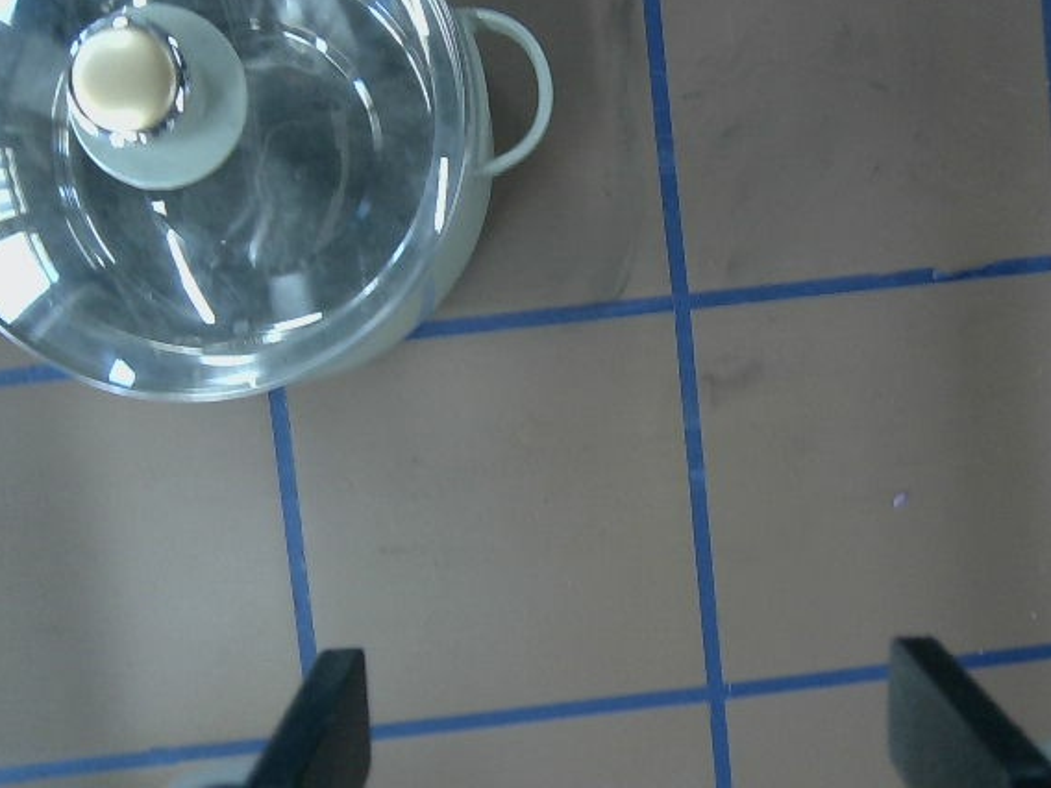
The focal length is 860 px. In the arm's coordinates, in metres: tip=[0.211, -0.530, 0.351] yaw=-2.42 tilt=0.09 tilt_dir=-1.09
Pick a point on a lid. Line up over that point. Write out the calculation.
Lid: at (217, 111)
Going straight down, the gripper lands at: (568, 438)
Gap right in the picture ≈ -0.144 m
Gap up in the picture ≈ 0.154 m
Picture right, in the arm's axes = (cos(yaw), sin(yaw)) = (cos(-2.42), sin(-2.42)) = (-0.751, -0.661)
Picture up, in the arm's axes = (-sin(yaw), cos(yaw)) = (0.661, -0.751)
Move = gap right × picture right + gap up × picture up = -0.144 × (-0.751, -0.661) + 0.154 × (0.661, -0.751) = (0.210, -0.020) m
Goal = tip + move = (0.211, -0.530) + (0.210, -0.020) = (0.421, -0.550) m
Length of the move = √(0.210² + (-0.020)²) = 0.211 m
Lined up to begin with (within 0.02 m)? 0.211 ≥ 0.02, so no
